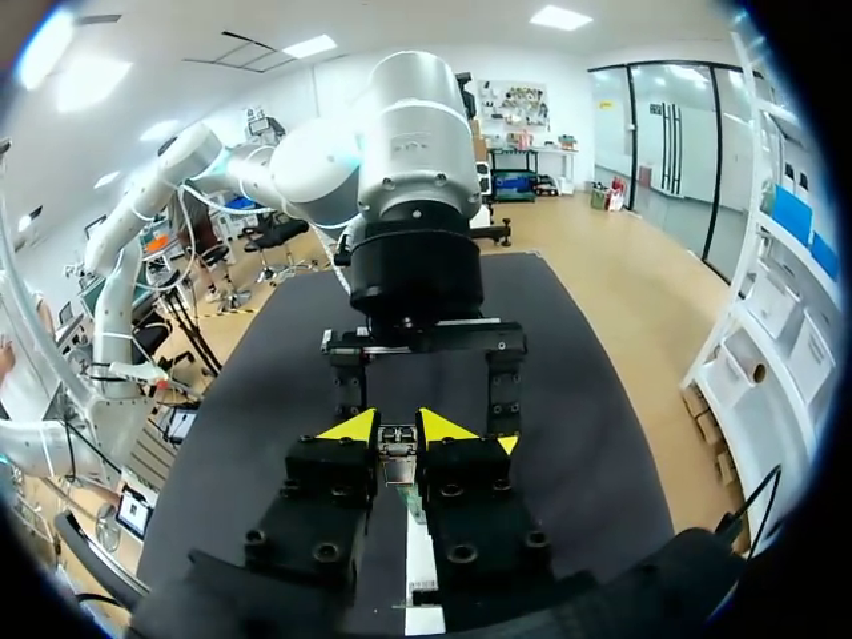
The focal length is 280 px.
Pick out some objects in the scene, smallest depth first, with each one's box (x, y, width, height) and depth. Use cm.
- black workbench: [138, 254, 534, 380], 23.7 cm
- black office chair: [245, 220, 71, 66], 191.5 cm
- black office chair: [198, 244, 54, 69], 232.5 cm

